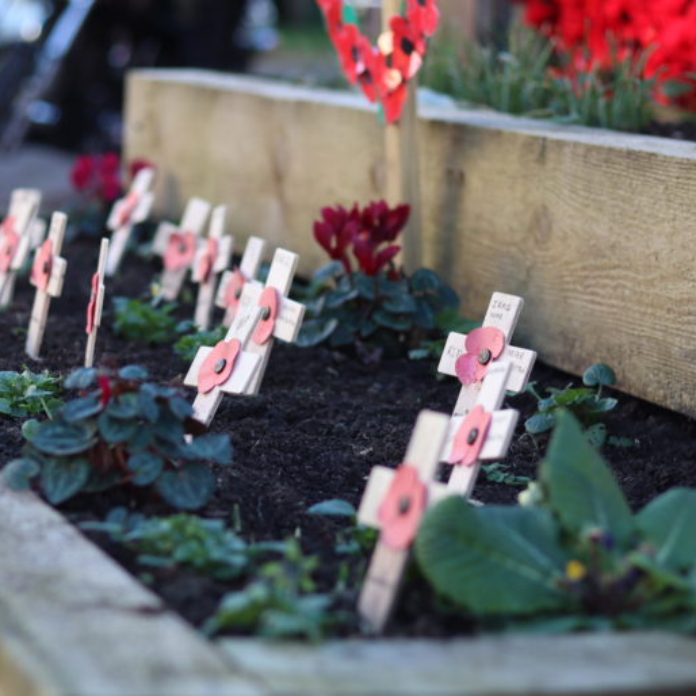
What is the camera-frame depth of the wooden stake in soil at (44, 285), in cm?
298.0
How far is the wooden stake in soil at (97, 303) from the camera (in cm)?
247.1
